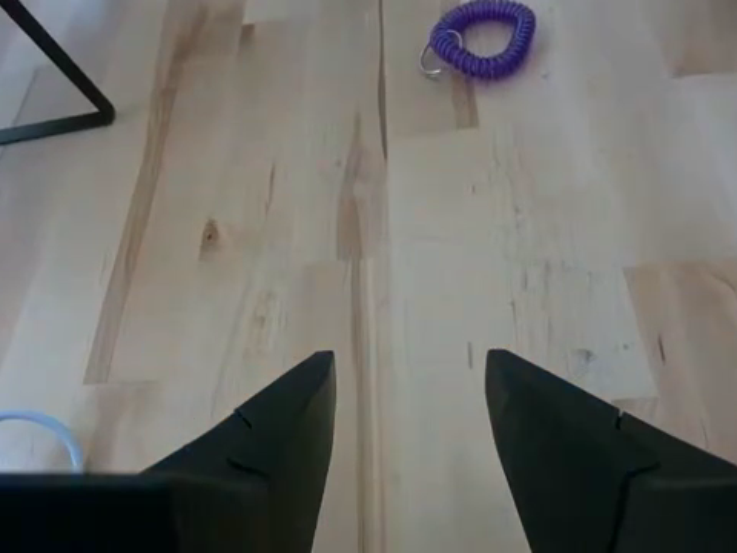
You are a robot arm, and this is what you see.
(1) Now find how far the spot at pixel (436, 68) is from the spot at pixel (556, 154).
A. 48 millimeters
B. 81 millimeters
Solution: B
(2) Seen from the camera, which is farther off, the spot at pixel (349, 96) or the spot at pixel (132, 366)?
A. the spot at pixel (349, 96)
B. the spot at pixel (132, 366)
Solution: A
(3) Depth estimate for the spot at pixel (66, 298), please.
A. 230 millimeters
B. 404 millimeters
Solution: A
(4) In terms of distance from the camera, does the spot at pixel (556, 154) exceed the spot at pixel (436, 68)?
A. Yes
B. No
Solution: B
